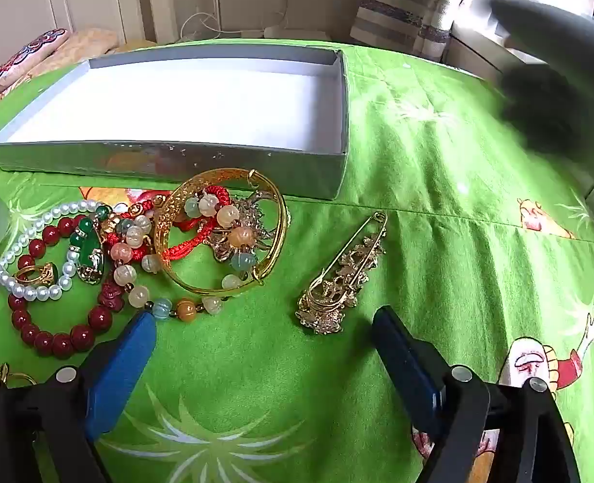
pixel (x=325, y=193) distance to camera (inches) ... 6.1
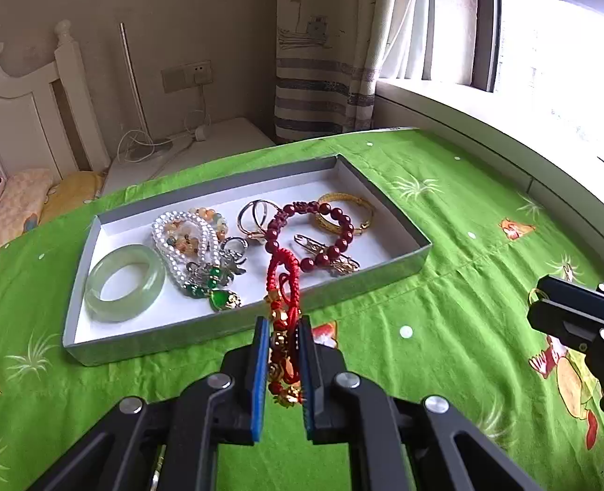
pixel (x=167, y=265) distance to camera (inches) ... 9.4
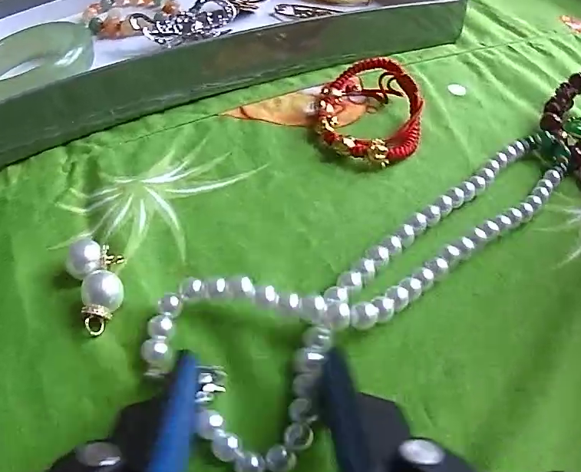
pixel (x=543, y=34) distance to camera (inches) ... 11.4
